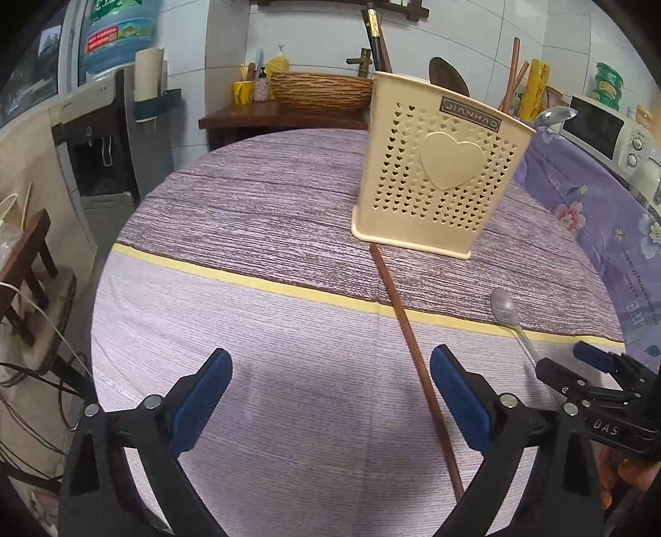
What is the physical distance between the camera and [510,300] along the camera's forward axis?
0.20 m

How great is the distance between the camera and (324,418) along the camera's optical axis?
0.423 feet

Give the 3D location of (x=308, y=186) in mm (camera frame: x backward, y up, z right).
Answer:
(-308, 116, -29)

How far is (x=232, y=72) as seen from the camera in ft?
2.40

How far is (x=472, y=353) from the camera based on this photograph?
167 millimetres

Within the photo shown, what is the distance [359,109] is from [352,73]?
35.9 cm

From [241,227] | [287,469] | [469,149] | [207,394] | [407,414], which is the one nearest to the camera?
[207,394]

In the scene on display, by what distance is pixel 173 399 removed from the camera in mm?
67

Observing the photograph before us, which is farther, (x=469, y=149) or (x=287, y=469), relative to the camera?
(x=469, y=149)

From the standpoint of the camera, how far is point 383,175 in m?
0.19

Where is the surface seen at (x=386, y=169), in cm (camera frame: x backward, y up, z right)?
(-18.8, 8.7, 4.5)

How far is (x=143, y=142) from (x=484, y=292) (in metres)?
0.94

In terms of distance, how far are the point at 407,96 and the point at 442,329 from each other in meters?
0.18

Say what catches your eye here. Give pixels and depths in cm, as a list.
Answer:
- cream perforated plastic utensil holder (442, 174): 18.1 cm
- purple striped tablecloth (256, 397): 13.2 cm
- long brown wooden chopstick (407, 335): 17.2 cm

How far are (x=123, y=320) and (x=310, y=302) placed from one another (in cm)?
15.5

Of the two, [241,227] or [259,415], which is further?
[241,227]

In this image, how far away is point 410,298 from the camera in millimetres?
199

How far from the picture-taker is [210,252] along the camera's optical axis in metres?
0.21
